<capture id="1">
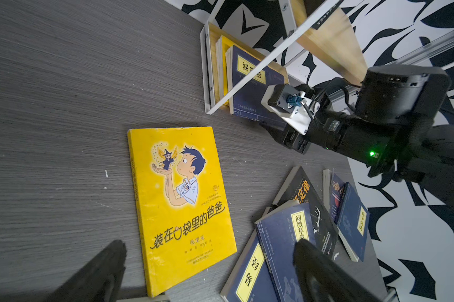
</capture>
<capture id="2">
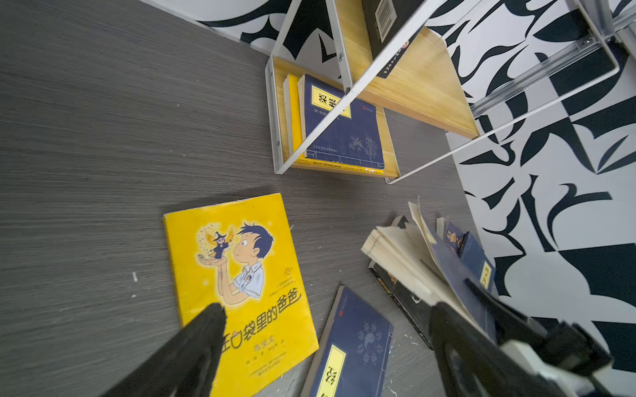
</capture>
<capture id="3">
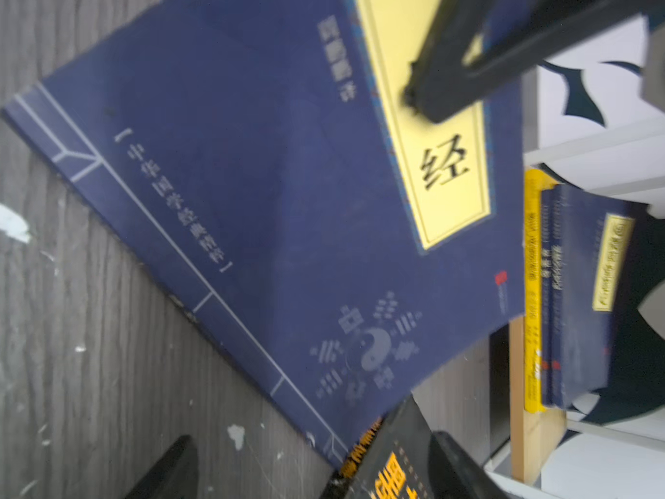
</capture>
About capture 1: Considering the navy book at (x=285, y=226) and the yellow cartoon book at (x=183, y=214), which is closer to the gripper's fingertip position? yellow cartoon book
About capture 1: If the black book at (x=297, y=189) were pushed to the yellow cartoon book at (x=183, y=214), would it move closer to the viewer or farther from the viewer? closer
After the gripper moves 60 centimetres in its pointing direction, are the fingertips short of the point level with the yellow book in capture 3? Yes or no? no
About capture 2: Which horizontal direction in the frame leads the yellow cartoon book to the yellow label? right
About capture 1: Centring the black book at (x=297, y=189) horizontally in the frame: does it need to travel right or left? left
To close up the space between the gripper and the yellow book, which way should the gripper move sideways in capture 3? right
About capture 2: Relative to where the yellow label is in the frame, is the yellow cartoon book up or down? up
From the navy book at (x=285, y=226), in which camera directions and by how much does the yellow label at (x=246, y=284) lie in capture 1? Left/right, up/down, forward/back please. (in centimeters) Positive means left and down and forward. (9.4, 6.6, -6.7)
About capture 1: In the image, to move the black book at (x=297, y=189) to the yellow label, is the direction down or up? down
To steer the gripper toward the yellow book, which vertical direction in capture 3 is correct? up
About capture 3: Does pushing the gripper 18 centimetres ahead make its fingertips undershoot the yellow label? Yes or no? yes
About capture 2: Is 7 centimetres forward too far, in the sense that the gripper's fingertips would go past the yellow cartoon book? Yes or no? no
